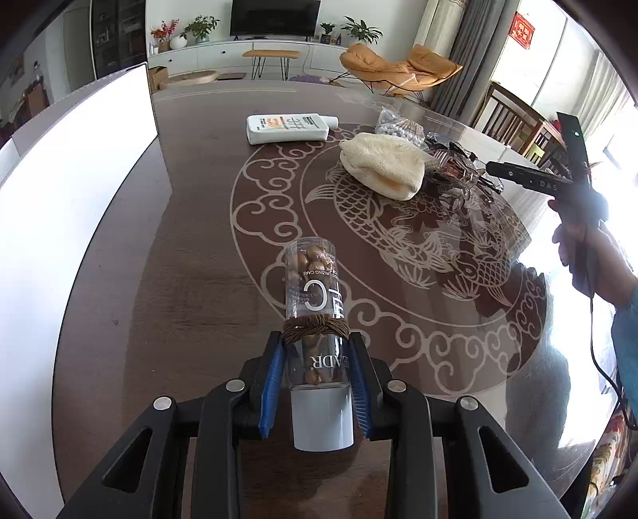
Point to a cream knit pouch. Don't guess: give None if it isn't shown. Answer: column 383, row 166
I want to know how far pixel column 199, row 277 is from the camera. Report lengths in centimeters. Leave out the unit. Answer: 14.2
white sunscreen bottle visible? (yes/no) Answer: Yes
